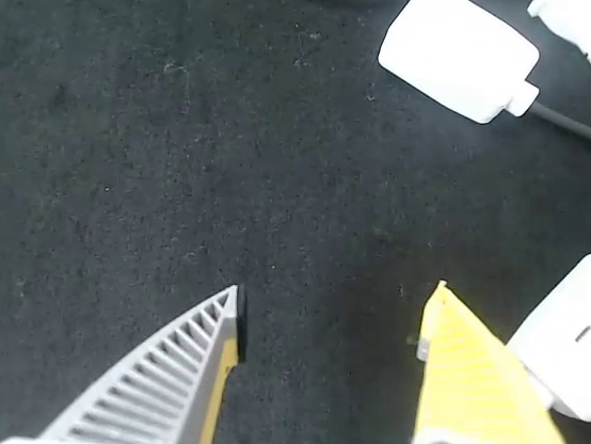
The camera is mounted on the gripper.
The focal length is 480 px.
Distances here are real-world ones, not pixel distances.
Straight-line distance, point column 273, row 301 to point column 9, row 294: 10 cm.
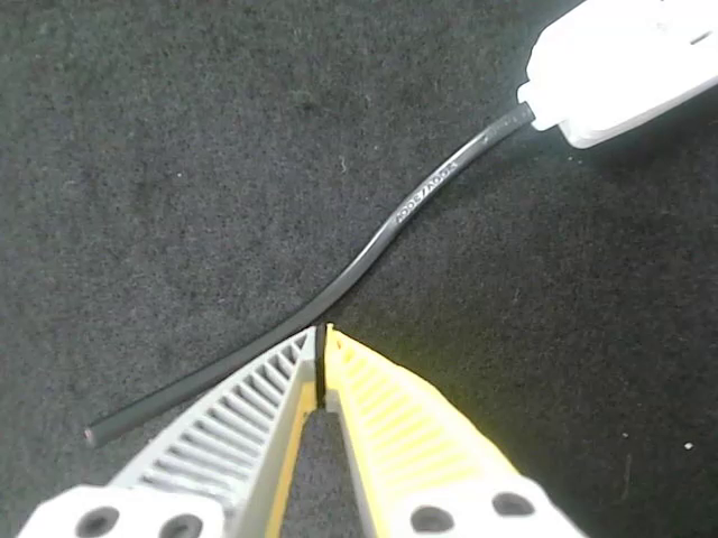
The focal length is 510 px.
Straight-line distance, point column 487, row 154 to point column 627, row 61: 4 cm.
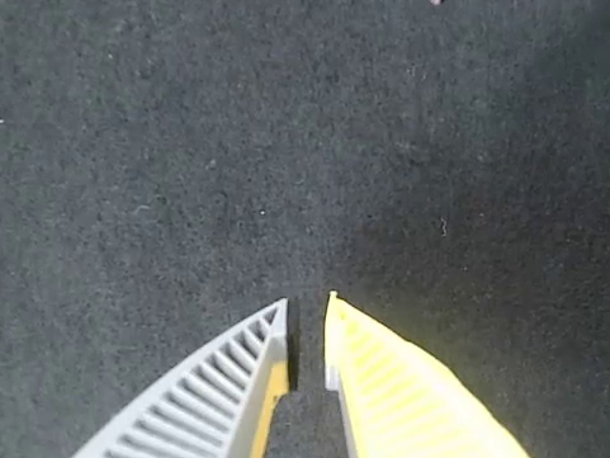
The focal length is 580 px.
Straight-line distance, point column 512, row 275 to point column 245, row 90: 8 cm.
